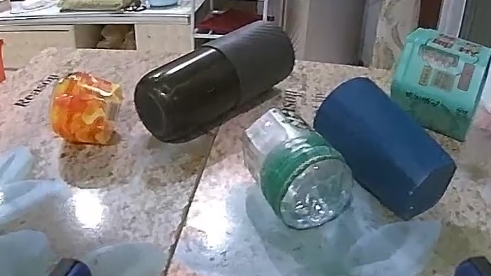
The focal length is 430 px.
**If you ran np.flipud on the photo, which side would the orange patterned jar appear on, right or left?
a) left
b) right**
a

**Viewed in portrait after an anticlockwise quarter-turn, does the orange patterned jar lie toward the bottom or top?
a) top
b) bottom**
b

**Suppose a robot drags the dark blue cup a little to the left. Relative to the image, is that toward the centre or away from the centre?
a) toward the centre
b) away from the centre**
a

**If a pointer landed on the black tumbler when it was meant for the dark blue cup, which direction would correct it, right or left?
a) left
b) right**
b

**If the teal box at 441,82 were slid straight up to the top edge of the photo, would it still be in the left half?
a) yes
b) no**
b

